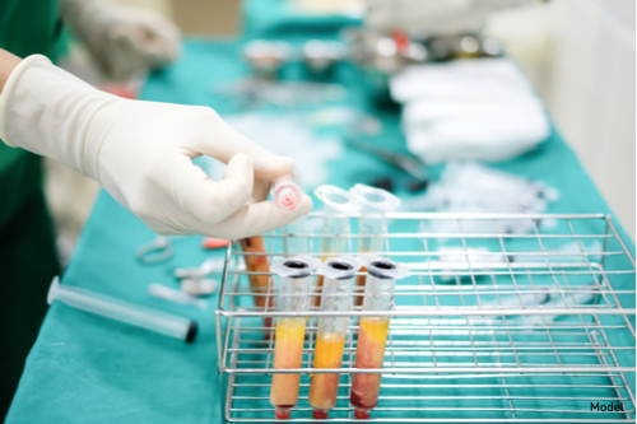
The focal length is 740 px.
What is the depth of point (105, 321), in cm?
52.1
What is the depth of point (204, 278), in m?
0.579
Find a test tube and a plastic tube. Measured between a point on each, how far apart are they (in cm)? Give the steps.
Test tube: pixel (289, 330), depth ≈ 43.9 cm
Plastic tube: pixel (373, 331), depth ≈ 43.9 cm
Difference across the image ≈ 5.0 cm
Depth difference = 43.9 - 43.9 = 0.0 cm
Total distance = √(difference across the image² + depth difference²) = √(5.0² + 0.0²) = 5.0 cm
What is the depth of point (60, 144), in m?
0.493
